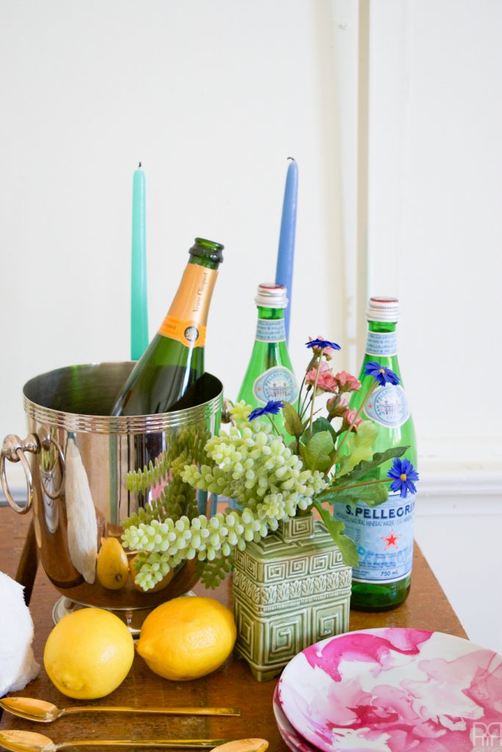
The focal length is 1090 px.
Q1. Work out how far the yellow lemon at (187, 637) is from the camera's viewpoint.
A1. About 88.8 centimetres.

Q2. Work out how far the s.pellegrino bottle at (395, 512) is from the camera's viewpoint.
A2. About 99.0 centimetres.

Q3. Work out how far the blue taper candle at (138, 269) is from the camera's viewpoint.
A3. About 111.7 centimetres.

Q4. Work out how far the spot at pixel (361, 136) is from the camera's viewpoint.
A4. About 137.5 centimetres.

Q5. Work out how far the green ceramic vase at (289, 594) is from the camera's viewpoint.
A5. About 90.9 centimetres.

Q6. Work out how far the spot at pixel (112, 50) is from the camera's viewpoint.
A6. About 132.4 centimetres.

